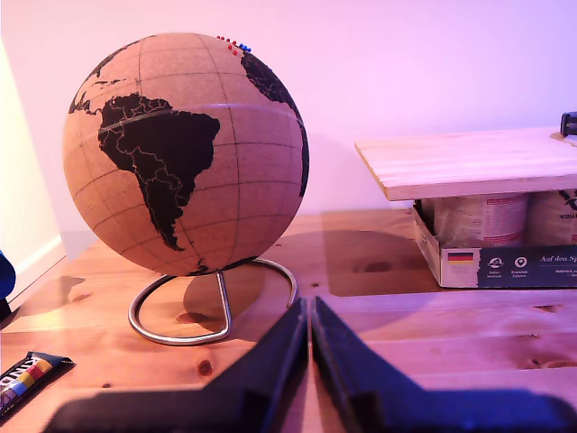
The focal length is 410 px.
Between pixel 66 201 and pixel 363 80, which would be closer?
pixel 363 80

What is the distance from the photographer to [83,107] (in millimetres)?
318

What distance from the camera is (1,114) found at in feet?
2.168

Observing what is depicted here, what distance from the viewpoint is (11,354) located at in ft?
1.550

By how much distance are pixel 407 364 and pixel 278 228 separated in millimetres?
172

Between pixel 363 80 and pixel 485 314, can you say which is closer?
pixel 485 314

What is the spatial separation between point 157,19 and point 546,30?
2.038 feet

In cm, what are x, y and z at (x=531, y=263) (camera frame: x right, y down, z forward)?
(25.9, 4.4, 45.6)

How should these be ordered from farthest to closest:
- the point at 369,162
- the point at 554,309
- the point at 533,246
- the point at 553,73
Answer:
the point at 553,73, the point at 369,162, the point at 533,246, the point at 554,309

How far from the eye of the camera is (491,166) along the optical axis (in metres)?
0.424

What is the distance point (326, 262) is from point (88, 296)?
34.7 cm

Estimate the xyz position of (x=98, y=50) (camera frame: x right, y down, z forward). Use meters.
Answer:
(-0.333, -0.292, 0.683)

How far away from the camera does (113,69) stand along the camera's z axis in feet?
1.043

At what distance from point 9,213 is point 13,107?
0.180m

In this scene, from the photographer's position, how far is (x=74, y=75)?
69.8 cm

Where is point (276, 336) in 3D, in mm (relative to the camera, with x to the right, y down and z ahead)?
(-6, 28, 103)

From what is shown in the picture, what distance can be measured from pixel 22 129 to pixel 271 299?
0.547m

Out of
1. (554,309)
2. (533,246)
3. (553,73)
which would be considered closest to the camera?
(554,309)

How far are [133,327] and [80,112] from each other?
0.886 ft

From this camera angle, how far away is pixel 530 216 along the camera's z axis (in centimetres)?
45.5

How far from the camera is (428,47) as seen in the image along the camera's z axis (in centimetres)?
66.5

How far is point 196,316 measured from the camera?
504mm

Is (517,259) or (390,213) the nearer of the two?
(517,259)
